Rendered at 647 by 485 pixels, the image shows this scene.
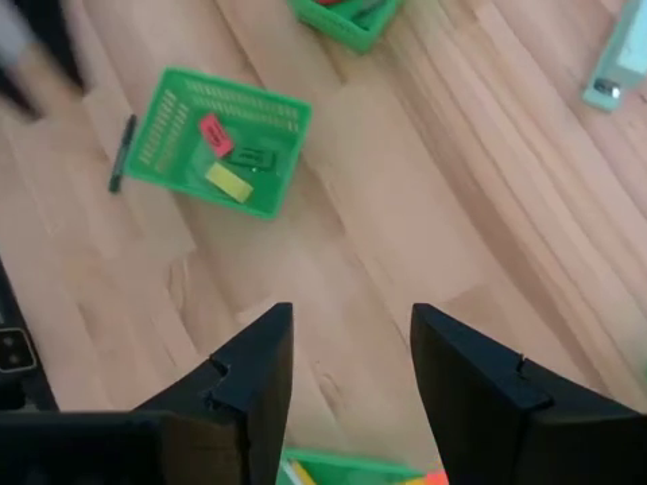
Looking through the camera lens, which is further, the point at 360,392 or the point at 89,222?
the point at 89,222

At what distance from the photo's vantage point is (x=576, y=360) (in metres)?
0.402

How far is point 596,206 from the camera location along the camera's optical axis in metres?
0.423

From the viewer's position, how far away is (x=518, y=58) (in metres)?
0.453

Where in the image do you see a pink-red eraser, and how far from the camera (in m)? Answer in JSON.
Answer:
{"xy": [214, 132], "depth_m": 0.449}

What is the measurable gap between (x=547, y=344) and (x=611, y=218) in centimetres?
13.6

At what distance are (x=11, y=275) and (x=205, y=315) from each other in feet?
0.712

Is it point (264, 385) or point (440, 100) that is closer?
point (264, 385)

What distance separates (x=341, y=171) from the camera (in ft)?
1.461

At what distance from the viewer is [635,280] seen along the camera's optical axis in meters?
0.410

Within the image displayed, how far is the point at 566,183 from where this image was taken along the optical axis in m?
0.429

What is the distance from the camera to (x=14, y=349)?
40.7 centimetres

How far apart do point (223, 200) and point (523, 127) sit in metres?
0.305

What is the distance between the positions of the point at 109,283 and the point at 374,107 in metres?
0.327

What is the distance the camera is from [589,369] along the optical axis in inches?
15.75

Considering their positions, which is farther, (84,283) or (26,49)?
(26,49)

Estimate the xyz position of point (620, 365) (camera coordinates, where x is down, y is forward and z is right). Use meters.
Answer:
(0.112, 0.399, 0.270)

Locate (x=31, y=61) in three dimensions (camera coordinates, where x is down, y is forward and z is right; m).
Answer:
(-0.208, 0.490, -0.335)
